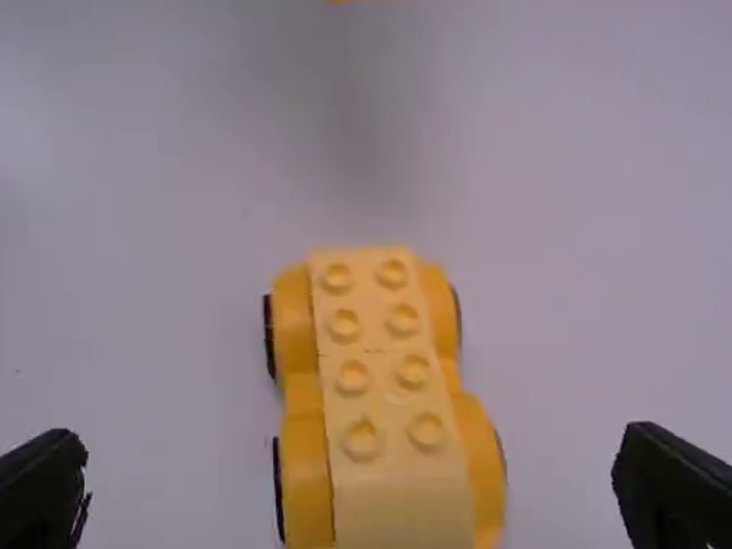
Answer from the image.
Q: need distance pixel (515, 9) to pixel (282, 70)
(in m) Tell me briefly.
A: I get 0.163 metres.
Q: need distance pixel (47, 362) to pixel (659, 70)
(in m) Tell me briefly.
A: I get 0.338 metres.
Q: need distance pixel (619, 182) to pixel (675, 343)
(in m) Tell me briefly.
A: I get 0.085 metres.
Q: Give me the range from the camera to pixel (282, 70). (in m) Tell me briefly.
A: That's 0.297 metres.
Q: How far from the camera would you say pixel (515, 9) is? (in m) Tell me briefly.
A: It's roughly 0.354 metres from the lens.
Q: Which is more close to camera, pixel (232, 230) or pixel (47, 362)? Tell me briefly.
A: I'd say pixel (47, 362).
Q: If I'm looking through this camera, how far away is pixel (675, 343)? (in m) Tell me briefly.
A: Estimated at 0.204 metres.
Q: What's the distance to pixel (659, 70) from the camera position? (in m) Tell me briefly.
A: It's roughly 0.318 metres from the lens.
